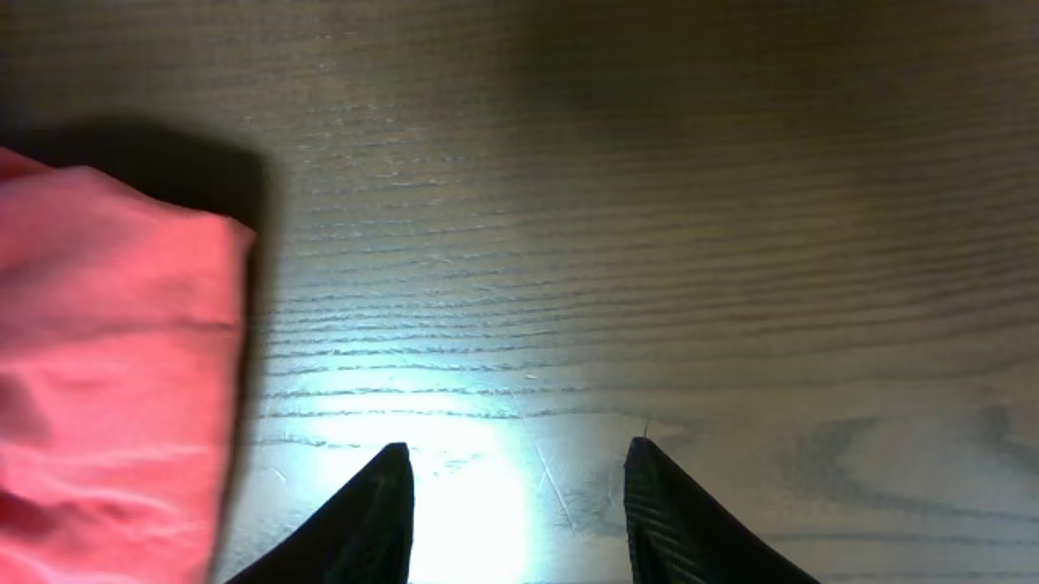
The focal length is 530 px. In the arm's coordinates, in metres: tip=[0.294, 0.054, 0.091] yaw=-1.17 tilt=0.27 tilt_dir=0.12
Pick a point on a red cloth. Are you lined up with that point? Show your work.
Red cloth: pixel (120, 261)
Going straight down, the gripper lands at: (494, 336)
Gap right in the picture: about -0.118 m
Gap up in the picture: about 0.030 m
Picture right, in the arm's axes = (cos(yaw), sin(yaw)) = (cos(-1.17), sin(-1.17)) = (0.390, -0.921)
Picture up, in the arm's axes = (-sin(yaw), cos(yaw)) = (0.921, 0.390)
Move = gap right * picture right + gap up * picture up = -0.118 * (0.390, -0.921) + 0.030 * (0.921, 0.390) = (-0.018, 0.120) m
Target = tip + move = (0.294, 0.054) + (-0.018, 0.120) = (0.276, 0.174) m
Length of the move = sqrt((-0.018)^2 + 0.120^2) = 0.121 m
Lined up (within 0.02 m)? 0.121 >= 0.02, so no
